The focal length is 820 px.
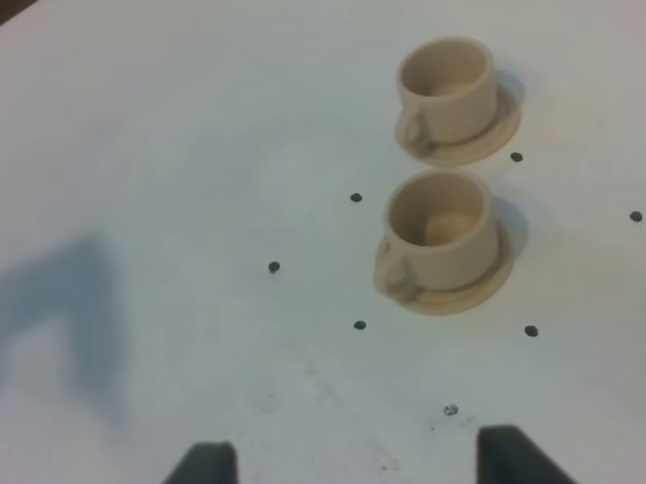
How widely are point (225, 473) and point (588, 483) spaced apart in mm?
288

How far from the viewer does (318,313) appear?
0.437 m

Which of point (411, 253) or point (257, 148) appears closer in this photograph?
point (411, 253)

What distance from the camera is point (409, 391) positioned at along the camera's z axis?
1.301 ft

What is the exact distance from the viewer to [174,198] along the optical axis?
515mm

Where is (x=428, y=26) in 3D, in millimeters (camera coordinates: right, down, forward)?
(71, -145, 556)

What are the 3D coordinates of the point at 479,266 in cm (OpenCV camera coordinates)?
(7.9, 1.3, 41.1)

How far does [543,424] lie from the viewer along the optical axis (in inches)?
14.61

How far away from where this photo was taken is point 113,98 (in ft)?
1.934

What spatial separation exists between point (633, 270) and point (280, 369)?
18.3cm

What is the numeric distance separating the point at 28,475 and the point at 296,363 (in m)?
0.149

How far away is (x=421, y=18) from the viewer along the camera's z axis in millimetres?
562

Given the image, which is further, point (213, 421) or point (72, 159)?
point (72, 159)

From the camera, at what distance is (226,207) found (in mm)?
500

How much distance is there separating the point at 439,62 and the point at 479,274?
13.8 centimetres

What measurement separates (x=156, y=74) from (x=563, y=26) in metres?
0.280

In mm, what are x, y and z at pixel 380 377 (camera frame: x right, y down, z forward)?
(28, 67, 405)

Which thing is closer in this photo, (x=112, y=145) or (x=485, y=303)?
(x=485, y=303)

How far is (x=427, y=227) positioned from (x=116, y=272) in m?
0.188

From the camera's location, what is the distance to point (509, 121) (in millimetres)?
484

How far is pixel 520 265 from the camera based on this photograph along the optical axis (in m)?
0.424
